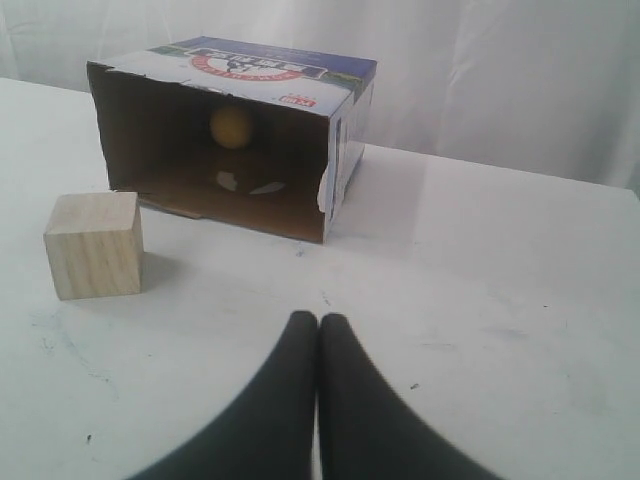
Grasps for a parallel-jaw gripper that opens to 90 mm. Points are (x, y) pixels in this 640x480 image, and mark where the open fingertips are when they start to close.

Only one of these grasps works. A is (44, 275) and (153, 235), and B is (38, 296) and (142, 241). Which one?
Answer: A

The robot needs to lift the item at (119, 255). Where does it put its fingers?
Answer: [[42, 247], [153, 239]]

